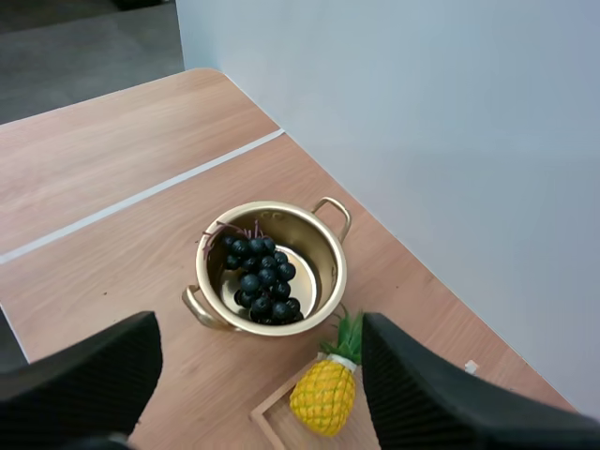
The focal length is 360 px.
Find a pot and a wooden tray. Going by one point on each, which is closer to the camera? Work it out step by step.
Pot: pixel (311, 246), depth ~ 45.8 cm
Wooden tray: pixel (274, 416), depth ~ 37.1 cm
Compare the depths: 37.1 < 45.8
Answer: wooden tray
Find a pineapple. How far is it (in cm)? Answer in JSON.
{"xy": [322, 398], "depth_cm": 33.4}
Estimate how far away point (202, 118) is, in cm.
60.9
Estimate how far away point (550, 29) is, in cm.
28.4
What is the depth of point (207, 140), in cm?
58.4
